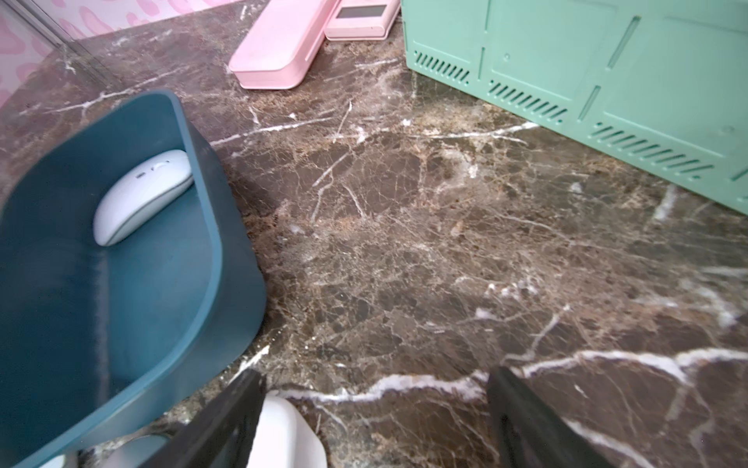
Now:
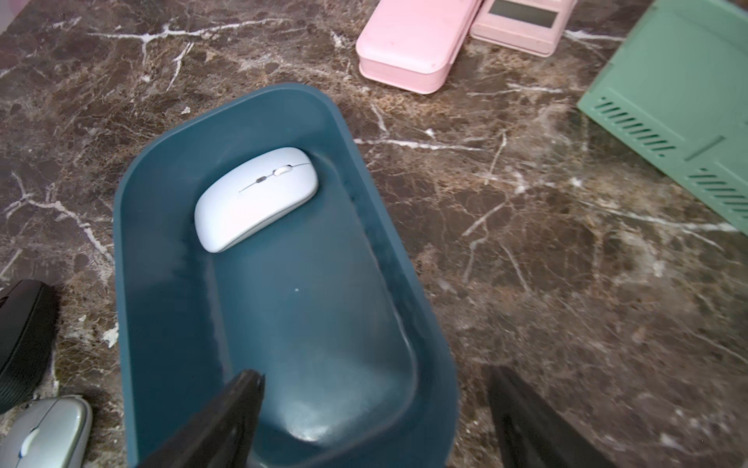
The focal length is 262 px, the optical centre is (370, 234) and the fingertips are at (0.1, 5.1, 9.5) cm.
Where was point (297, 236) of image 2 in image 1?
[177, 218]
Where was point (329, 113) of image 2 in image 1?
[176, 105]
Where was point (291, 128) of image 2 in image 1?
[167, 132]
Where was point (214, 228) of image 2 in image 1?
[103, 224]
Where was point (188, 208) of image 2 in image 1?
[86, 214]
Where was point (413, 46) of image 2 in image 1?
[267, 52]
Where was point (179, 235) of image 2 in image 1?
[75, 236]
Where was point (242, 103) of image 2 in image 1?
[112, 114]
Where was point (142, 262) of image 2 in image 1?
[27, 266]
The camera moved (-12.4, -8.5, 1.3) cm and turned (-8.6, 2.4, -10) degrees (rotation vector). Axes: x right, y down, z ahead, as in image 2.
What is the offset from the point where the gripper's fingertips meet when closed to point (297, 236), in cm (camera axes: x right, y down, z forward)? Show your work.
Same point in image 1: (177, 218)
Lens distortion: small
Corrected for the turn = (177, 218) rotated by (8.6, -2.4, 10) degrees = (163, 140)
Parallax in x = 163 - 297 = -134 px
Pixels from centre = 163 - 370 = -207 px
Depth = (focal length · move right - pixels from centre · move ahead) / parallax = (262 · (-12.4) - (-207) · 1.3) / (-134) = (-3248.8 - (-269.1)) / (-134) = -2979.7 / (-134) = 22.2 cm
Right of the camera = (x - centre x) · depth / focal length = (297 - 370) · 22.2 / 262 = -6.2 cm
Down from the camera = (y - centre y) · depth / focal length = (236 - 234) · 22.2 / 262 = 0.2 cm
From the fingertips = (right, down, depth) - fingertips = (-6.2, 0.2, 22.2) - (0.1, 5.1, 9.5) = (-6.3, -4.9, 12.7) cm
If I closed now, would that point be between the fingertips? no
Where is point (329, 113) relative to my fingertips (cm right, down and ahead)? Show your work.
Same point in image 1: (176, 105)
Lens distortion: small
Corrected for the turn = (176, 105) rotated by (8.6, -2.4, 10) degrees = (170, 7)
Parallax in x = 170 - 329 = -159 px
Pixels from centre = 170 - 370 = -200 px
Depth = (focal length · move right - pixels from centre · move ahead) / parallax = (262 · (-12.4) - (-200) · 1.3) / (-159) = (-3248.8 - (-260)) / (-159) = -2988.8 / (-159) = 18.8 cm
Right of the camera ≈ -3.0 cm
Down from the camera ≈ -8.1 cm
From the fingertips = (right, down, depth) - fingertips = (-3.0, -8.1, 18.8) - (0.1, 5.1, 9.5) = (-3.1, -13.2, 9.3) cm
If I closed now, would that point be between the fingertips? no
